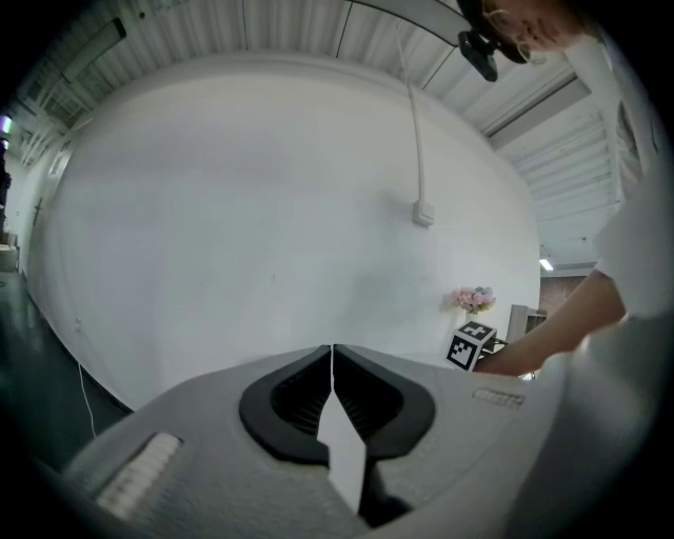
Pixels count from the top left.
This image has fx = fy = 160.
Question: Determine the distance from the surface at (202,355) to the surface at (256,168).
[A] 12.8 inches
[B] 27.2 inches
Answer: [B]

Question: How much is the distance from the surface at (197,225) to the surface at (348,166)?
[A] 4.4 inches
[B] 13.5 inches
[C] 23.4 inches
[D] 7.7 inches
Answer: [C]

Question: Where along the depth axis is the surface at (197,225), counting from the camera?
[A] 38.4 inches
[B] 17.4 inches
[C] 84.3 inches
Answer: [B]

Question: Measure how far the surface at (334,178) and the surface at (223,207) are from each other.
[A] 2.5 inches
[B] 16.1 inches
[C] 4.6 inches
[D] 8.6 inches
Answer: [B]

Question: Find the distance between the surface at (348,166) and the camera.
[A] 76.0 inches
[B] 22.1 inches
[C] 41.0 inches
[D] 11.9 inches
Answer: [B]

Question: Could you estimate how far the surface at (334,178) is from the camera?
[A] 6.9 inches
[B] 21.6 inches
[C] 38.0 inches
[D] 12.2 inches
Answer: [B]

